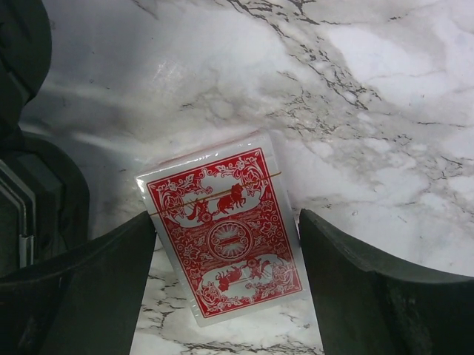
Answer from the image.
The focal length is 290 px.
Q1. lateral offset of the red card deck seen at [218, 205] from the gripper fingers? A rough figure will do.
A1. left 4 millimeters

Q2. Tell me the distance between the camera and the red card deck. A rough figure will do.
A2. approx. 135 millimeters

